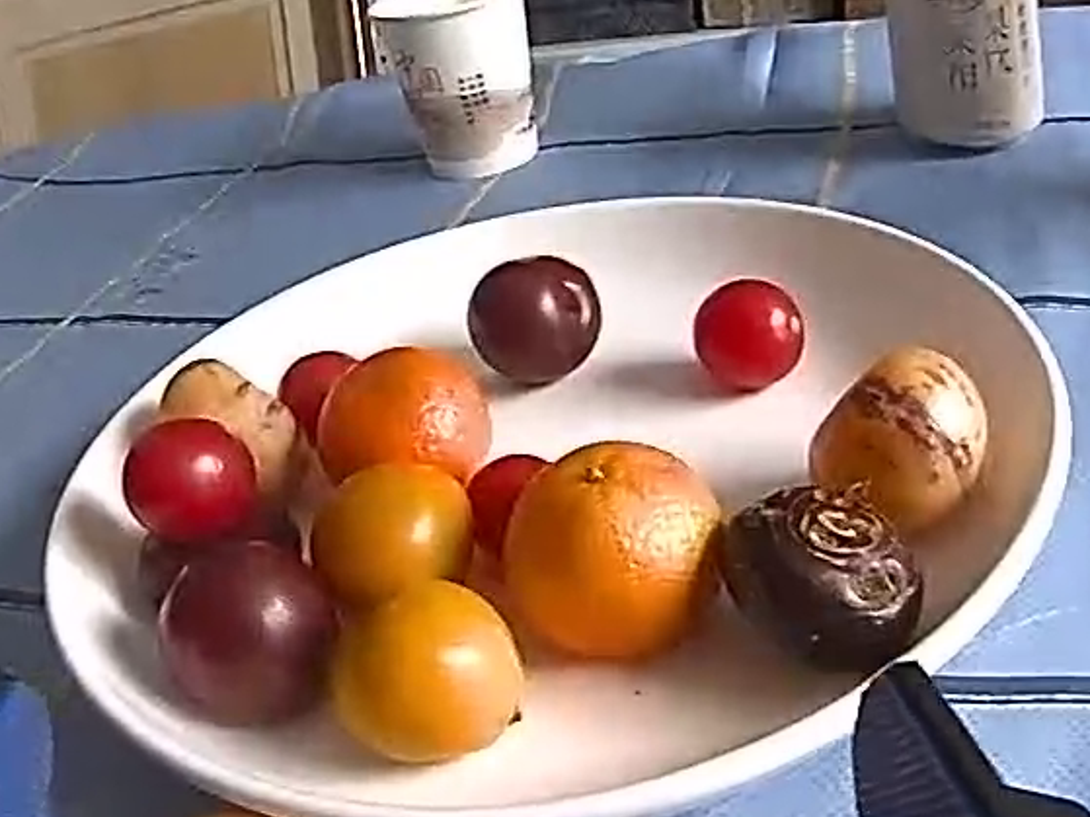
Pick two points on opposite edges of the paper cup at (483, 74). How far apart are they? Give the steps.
Real size ≈ 6.3 cm
Edge pixels: (397, 84), (535, 69)
Size in the image = sqrt((535 - 397)^2 + (84 - 69)^2) = 139 px
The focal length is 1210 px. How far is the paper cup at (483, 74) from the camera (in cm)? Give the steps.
Distance = focal length * real size / size in the image = 1210 * 6.3 / 139 = 54.8 cm
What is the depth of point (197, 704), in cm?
25.4
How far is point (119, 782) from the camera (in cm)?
26.5
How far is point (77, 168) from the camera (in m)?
0.717
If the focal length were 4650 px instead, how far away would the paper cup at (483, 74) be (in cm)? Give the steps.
Distance = focal length * real size / size in the image = 4650 * 6.3 / 139 = 210.8 cm
